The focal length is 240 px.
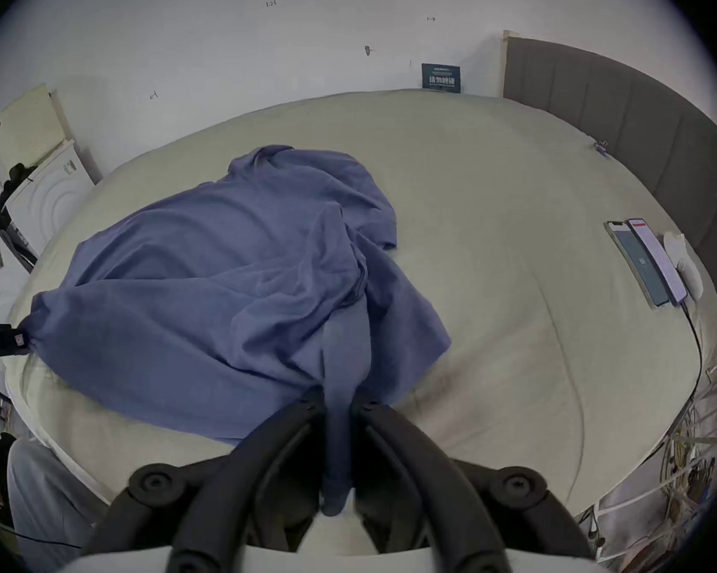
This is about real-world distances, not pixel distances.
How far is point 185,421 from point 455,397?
7.42 inches

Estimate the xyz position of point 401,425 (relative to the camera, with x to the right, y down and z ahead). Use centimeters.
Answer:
(1.5, 4.8, 7.4)

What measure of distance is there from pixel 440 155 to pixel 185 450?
0.439m

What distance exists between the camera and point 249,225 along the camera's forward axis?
0.706 feet

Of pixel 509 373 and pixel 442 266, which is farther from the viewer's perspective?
pixel 442 266

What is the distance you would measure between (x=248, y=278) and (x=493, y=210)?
0.823 feet

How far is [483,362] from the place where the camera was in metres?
0.145

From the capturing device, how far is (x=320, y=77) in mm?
730

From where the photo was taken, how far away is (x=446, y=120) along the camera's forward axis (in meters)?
0.426

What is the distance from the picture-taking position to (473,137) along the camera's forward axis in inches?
14.02

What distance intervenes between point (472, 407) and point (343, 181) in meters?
0.235

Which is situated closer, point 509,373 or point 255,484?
point 255,484

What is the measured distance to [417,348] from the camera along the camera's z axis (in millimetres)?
145

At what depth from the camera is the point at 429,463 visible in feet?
0.178

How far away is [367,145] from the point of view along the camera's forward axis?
34.1 cm

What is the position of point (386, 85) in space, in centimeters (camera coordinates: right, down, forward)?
(13.2, -82.8, 77.6)

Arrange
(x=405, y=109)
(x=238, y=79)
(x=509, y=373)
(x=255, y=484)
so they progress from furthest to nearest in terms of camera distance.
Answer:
(x=238, y=79) > (x=405, y=109) > (x=509, y=373) > (x=255, y=484)

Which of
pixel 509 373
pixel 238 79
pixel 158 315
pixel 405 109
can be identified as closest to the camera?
pixel 509 373

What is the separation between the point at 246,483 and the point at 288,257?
0.545ft

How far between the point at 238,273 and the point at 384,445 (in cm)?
16.6

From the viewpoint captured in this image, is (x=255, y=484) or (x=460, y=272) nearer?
(x=255, y=484)

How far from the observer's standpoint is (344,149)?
33.6cm

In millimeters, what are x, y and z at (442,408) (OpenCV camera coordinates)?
(53, 75, 133)
